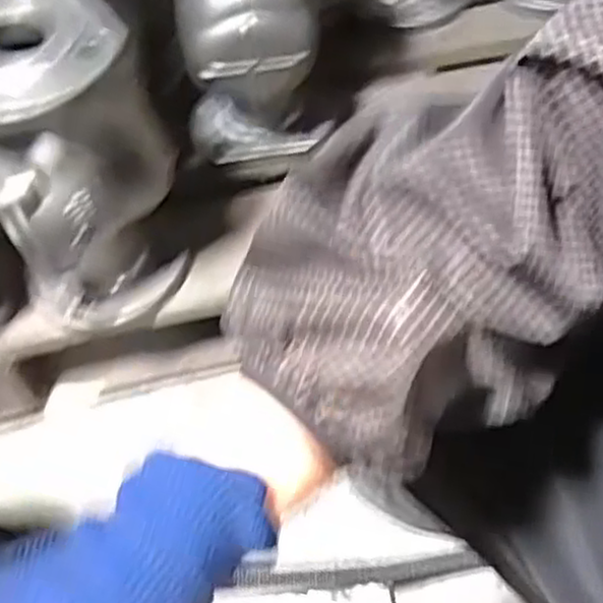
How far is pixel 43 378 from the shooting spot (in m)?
0.852

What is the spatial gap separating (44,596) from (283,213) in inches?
5.50

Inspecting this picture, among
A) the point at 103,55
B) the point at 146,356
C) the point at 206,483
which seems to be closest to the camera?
the point at 206,483

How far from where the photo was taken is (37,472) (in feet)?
2.726

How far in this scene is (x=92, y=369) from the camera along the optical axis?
862 mm

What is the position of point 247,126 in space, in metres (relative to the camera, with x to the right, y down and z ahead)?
(-0.062, -0.197, 0.883)

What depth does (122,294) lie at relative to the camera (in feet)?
2.497

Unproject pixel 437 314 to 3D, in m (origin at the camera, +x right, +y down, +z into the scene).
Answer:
(0.041, 0.004, 0.230)

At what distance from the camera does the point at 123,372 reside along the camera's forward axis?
0.862 m

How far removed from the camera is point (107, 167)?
0.649 meters

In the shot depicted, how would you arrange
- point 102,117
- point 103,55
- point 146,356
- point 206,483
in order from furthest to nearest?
point 146,356
point 102,117
point 103,55
point 206,483

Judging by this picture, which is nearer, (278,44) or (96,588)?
(96,588)

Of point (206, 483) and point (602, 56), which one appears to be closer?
point (602, 56)

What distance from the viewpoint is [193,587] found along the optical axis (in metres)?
0.234

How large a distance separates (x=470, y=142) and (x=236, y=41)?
0.536 meters

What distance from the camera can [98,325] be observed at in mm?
757

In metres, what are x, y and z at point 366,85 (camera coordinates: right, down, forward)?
(0.079, -0.261, 0.951)

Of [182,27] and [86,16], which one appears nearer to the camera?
[86,16]

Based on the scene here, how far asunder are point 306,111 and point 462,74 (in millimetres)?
218

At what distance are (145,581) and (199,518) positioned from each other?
0.079 feet

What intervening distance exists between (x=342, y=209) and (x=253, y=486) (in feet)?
0.339

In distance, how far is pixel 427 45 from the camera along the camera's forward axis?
1002mm

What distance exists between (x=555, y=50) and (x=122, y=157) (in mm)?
495
